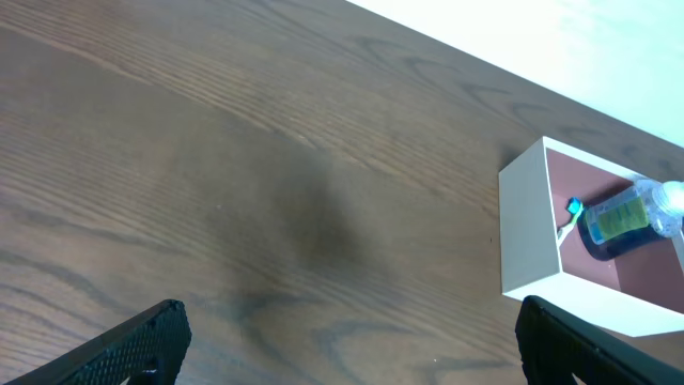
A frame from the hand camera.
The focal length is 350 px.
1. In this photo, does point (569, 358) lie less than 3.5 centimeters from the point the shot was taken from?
no
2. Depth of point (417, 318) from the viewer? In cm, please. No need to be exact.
Somewhere near 38 centimeters.
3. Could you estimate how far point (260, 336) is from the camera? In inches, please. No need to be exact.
I'd estimate 13 inches.
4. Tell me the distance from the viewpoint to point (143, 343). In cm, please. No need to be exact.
I'd estimate 8 centimeters.
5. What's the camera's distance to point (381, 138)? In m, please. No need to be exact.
Point (381, 138) sits about 0.49 meters away.
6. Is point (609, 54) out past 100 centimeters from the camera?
no
